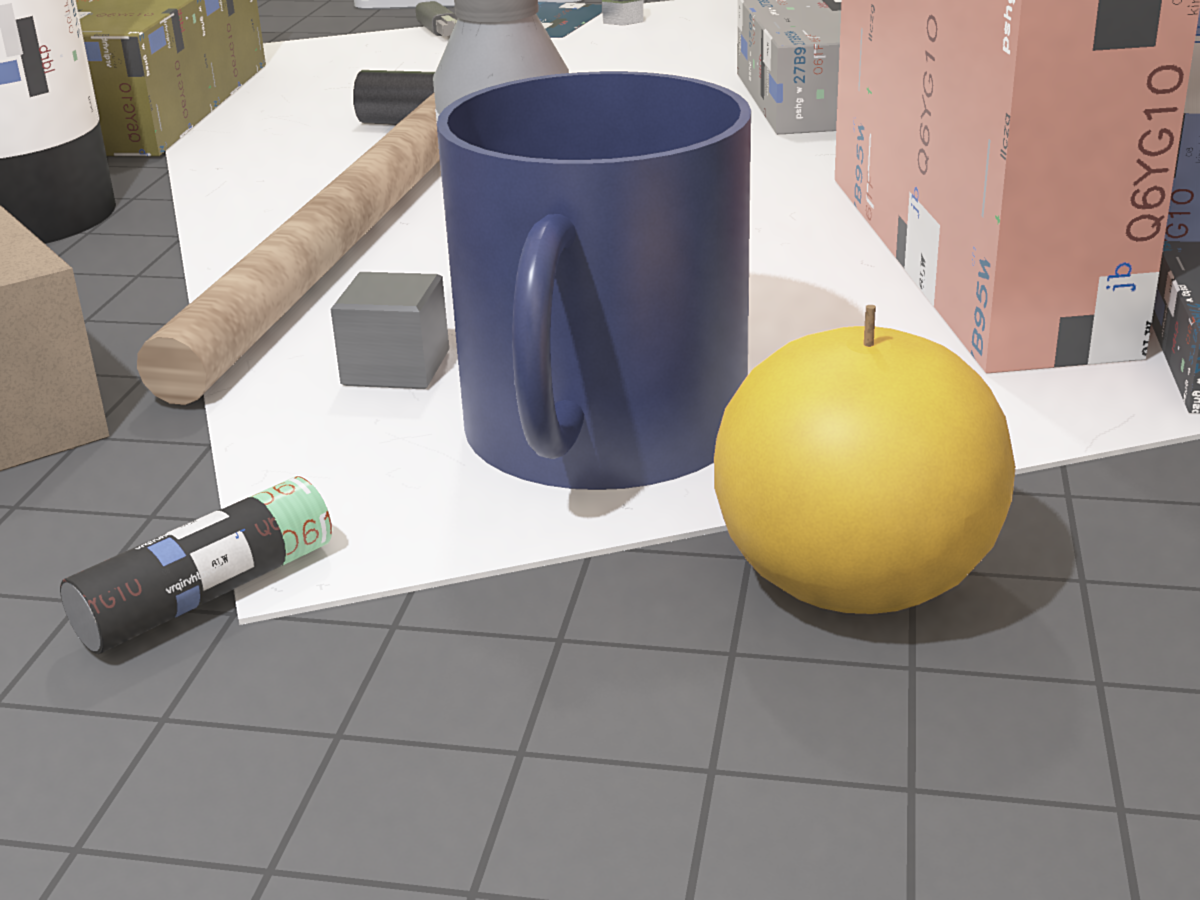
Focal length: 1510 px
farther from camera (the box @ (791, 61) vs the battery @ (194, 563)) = the box
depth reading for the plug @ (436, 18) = 93.2 centimetres
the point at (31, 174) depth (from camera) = 63.5 centimetres
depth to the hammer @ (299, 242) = 57.0 centimetres
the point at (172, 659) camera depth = 38.5 centimetres
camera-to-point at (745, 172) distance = 43.2 centimetres
